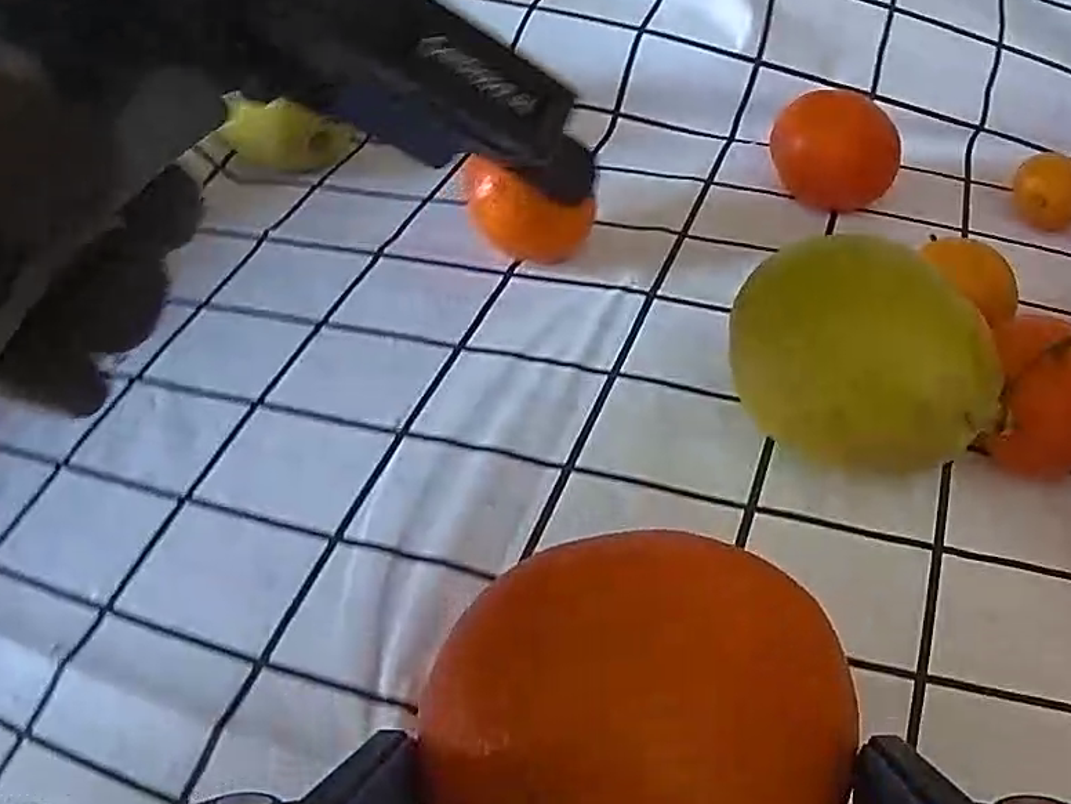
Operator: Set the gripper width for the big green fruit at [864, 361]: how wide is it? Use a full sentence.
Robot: The true width of the big green fruit at [864, 361] is 64 millimeters.
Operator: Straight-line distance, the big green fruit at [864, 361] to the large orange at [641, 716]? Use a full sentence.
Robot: The distance from the big green fruit at [864, 361] to the large orange at [641, 716] is 139 millimeters.
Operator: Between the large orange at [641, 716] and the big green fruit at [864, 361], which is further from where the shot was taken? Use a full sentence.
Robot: Between the big green fruit at [864, 361] and the large orange at [641, 716], the more distant from the lens is the big green fruit.
